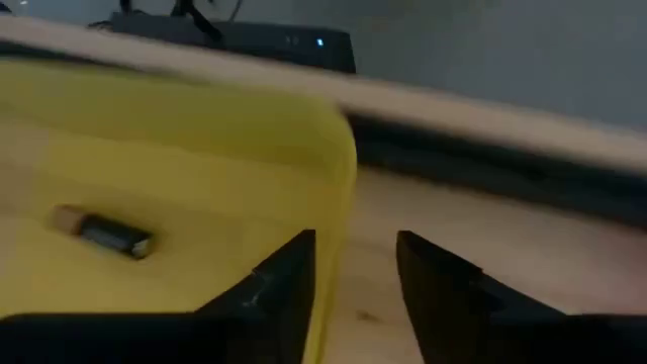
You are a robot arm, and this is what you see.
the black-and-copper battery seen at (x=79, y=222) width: 0.5 in
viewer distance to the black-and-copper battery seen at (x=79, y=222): 6.2 in
